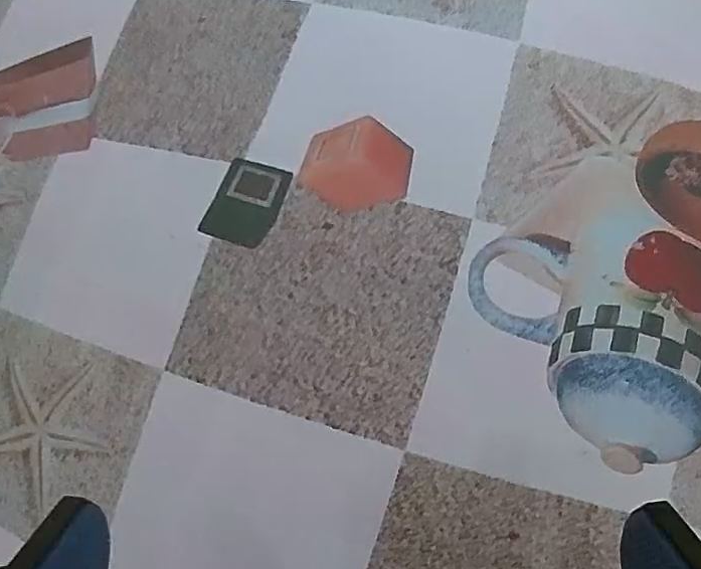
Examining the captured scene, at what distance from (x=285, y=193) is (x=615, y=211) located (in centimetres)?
8.8

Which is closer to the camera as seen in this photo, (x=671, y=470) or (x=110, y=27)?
(x=671, y=470)

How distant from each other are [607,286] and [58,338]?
0.149 m

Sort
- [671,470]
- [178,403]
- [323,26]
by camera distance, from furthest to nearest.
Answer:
[323,26], [178,403], [671,470]

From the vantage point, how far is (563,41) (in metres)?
0.167

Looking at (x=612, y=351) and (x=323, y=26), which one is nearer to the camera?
(x=612, y=351)

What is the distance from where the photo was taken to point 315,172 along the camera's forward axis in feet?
0.543

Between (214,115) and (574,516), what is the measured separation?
14.7cm

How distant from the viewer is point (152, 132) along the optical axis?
0.178 m

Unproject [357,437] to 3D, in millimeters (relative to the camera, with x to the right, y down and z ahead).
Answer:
(2, 36, 142)

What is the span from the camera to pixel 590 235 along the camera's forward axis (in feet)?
0.490

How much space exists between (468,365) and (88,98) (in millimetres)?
148

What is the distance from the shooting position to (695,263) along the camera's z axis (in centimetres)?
14.3

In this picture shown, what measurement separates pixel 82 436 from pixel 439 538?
0.096m

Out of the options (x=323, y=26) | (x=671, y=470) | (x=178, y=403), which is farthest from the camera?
(x=323, y=26)

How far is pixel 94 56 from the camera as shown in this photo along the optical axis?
192 millimetres

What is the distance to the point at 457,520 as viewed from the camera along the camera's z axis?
133mm

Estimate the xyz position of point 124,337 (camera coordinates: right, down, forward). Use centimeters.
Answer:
(-6.1, 1.4, 15.9)

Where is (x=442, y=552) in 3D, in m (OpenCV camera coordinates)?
(0.021, 0.061, 0.131)

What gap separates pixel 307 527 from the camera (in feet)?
0.450

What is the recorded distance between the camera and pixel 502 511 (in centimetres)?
13.2

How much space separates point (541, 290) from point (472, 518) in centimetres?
5.7

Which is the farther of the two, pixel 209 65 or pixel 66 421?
pixel 209 65
